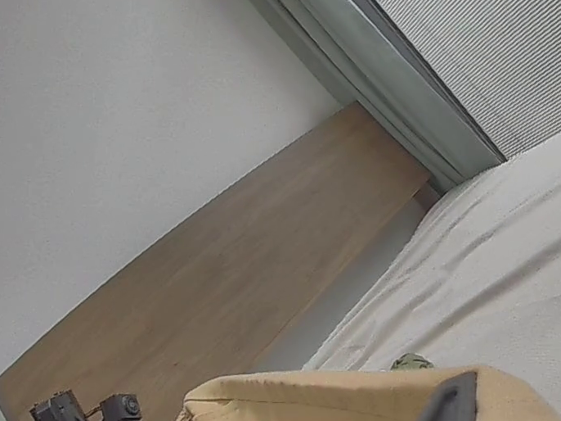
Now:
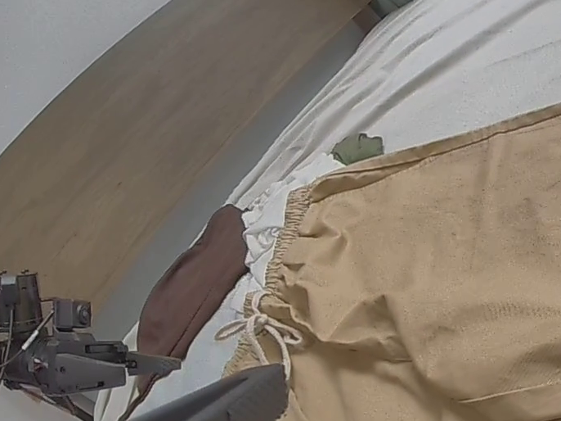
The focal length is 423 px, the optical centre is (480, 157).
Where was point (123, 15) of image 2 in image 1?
[187, 194]
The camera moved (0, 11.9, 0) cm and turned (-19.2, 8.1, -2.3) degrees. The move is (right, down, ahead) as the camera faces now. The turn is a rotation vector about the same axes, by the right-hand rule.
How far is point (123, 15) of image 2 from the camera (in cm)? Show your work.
Match in image 1: (187, 194)
Lens distortion: too large to triangulate
Estimated depth ≈ 88.0 cm
